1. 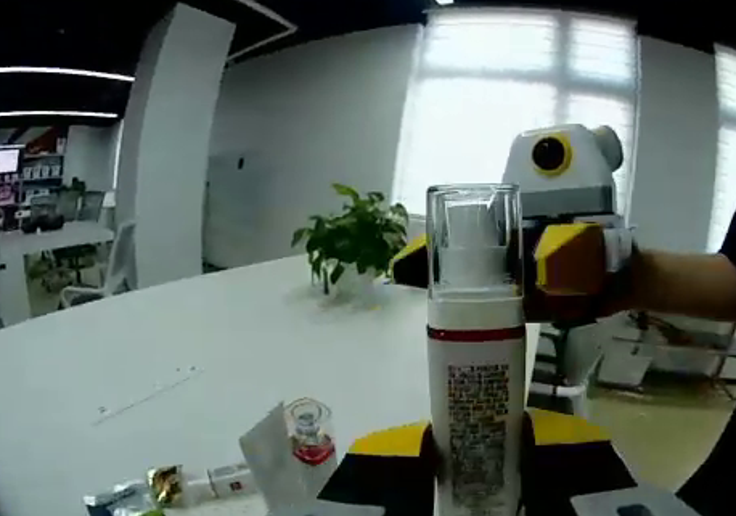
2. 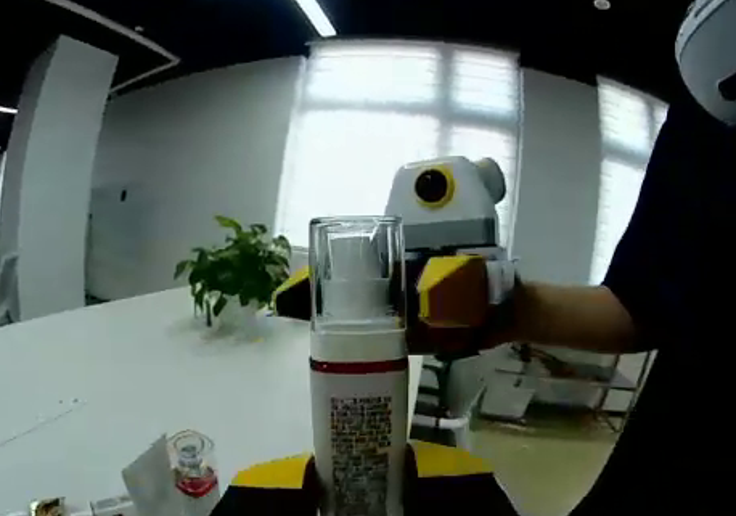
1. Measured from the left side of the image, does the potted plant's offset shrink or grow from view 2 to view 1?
grow
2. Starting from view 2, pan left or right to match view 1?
left
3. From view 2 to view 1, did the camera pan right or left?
left
